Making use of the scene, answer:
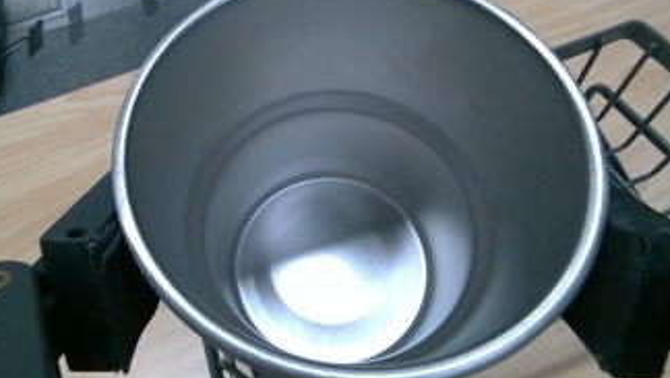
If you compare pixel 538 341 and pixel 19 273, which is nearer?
pixel 19 273

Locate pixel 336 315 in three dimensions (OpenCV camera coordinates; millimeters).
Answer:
(0, 32, 117)

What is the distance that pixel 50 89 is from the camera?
4.003ft

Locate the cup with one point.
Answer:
[358, 176]

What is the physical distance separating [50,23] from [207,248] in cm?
165.9

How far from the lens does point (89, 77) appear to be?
48.89 inches

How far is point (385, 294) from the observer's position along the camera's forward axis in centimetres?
11.9

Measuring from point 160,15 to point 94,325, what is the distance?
1513mm

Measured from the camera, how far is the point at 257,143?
0.102 meters

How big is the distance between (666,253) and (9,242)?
34.4cm

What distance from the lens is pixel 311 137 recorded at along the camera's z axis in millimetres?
111

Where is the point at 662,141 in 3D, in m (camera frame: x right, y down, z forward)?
(0.166, -0.025, 0.242)

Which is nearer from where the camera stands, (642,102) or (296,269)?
(296,269)

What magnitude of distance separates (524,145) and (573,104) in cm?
1.2

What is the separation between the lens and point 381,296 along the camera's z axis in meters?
0.119

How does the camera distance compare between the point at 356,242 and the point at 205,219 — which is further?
the point at 356,242

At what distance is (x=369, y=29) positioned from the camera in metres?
0.088

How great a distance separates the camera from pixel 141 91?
7.0 cm
